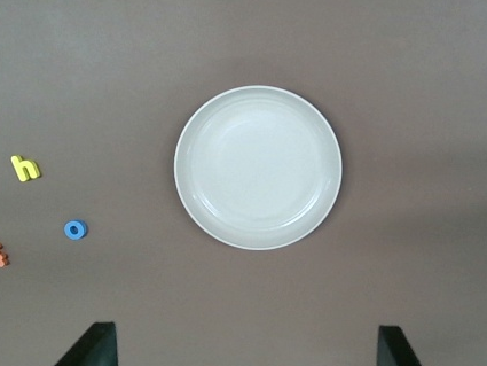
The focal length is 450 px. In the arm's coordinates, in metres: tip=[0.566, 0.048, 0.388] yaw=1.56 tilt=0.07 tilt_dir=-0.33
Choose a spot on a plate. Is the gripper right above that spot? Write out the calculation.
Plate: pixel (258, 154)
Where the gripper would land: (275, 165)
Error right in the picture ≈ -0.021 m
Error up in the picture ≈ 0.013 m
Picture right, in the arm's axes = (cos(yaw), sin(yaw)) = (cos(1.56), sin(1.56)) = (0.011, 1.000)
Picture up, in the arm's axes = (-sin(yaw), cos(yaw)) = (-1.000, 0.011)
Move = error right × picture right + error up × picture up = -0.021 × (0.011, 1.000) + 0.013 × (-1.000, 0.011) = (-0.013, -0.021) m
Target = tip + move = (0.566, 0.048) + (-0.013, -0.021) = (0.553, 0.027) m
Distance to move = √((-0.013)² + (-0.021)²) = 0.025 m
Lined up (within 0.02 m)? 0.025 ≥ 0.02, so no
